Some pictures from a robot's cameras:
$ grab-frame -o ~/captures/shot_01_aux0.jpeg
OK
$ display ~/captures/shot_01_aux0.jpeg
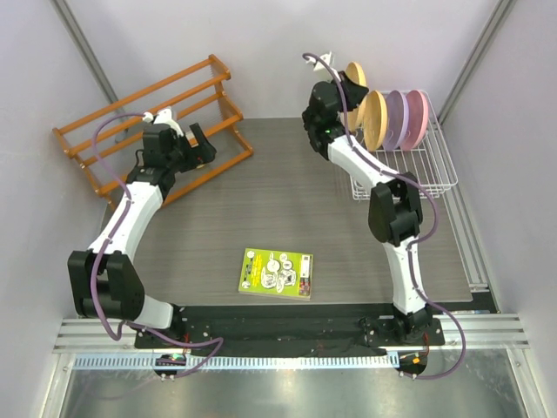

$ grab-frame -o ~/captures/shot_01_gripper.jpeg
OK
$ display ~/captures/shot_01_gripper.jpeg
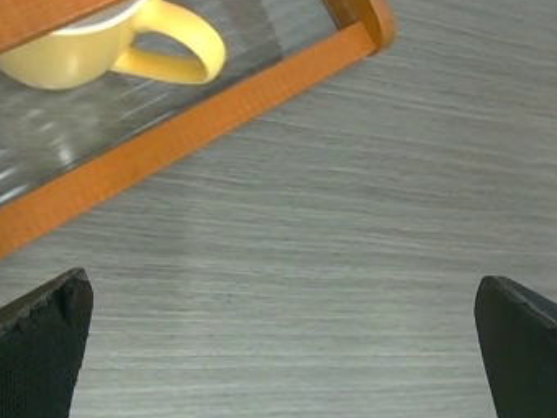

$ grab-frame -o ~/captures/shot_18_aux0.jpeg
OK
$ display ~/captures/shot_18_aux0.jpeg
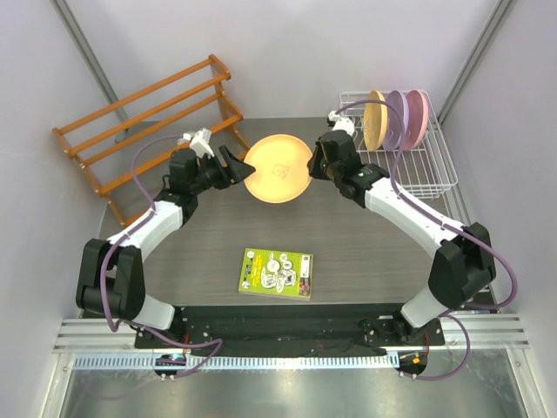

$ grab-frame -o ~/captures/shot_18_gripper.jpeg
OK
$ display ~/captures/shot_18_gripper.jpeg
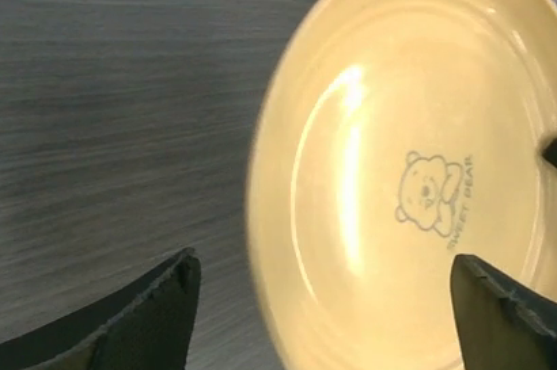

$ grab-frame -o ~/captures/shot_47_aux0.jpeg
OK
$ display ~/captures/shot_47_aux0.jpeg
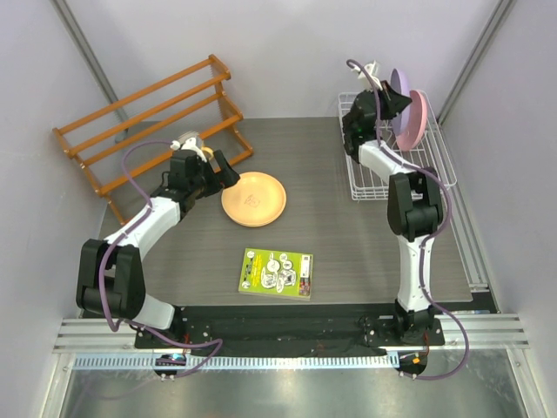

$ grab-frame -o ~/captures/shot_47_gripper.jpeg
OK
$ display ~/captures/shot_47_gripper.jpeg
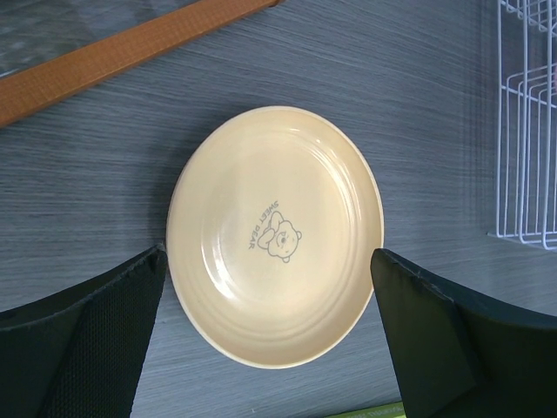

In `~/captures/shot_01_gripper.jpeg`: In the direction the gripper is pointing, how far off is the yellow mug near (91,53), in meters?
~0.132 m
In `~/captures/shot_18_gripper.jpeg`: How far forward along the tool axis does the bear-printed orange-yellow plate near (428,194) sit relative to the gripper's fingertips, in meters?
~0.062 m
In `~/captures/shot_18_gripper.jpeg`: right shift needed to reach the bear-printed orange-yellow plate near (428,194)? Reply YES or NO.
YES
